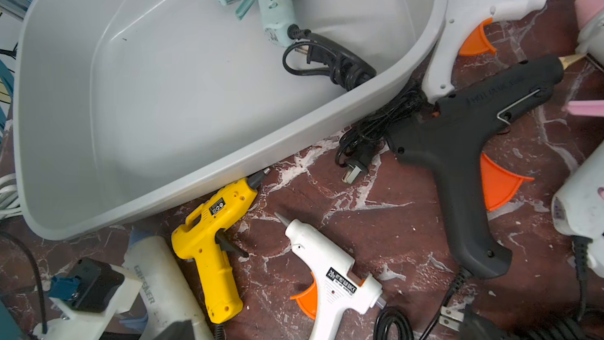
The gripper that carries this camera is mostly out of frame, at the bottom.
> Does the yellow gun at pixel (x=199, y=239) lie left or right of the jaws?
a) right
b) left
b)
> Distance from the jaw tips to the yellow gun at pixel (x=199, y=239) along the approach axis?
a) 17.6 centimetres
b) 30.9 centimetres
a)
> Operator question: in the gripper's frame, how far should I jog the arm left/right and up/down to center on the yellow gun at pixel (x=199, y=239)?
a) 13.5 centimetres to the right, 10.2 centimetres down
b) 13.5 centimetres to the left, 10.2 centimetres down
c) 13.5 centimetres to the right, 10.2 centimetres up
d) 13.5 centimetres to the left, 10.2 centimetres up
b)
